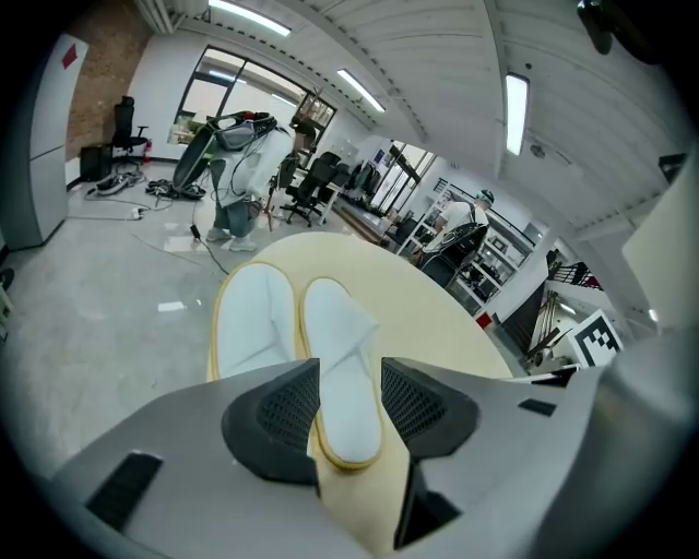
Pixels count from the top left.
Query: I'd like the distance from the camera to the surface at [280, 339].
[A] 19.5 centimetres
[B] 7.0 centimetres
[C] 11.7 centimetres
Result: [A] 19.5 centimetres
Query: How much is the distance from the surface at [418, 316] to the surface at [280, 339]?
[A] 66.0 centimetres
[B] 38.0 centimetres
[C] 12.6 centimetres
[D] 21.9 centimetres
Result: [B] 38.0 centimetres
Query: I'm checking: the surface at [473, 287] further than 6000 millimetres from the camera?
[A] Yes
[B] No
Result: [B] No
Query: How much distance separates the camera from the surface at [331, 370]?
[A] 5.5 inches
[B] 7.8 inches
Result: [B] 7.8 inches
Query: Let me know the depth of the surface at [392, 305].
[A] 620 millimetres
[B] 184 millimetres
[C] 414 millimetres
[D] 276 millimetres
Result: [C] 414 millimetres
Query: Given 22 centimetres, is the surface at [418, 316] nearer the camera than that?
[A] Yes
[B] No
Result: [B] No
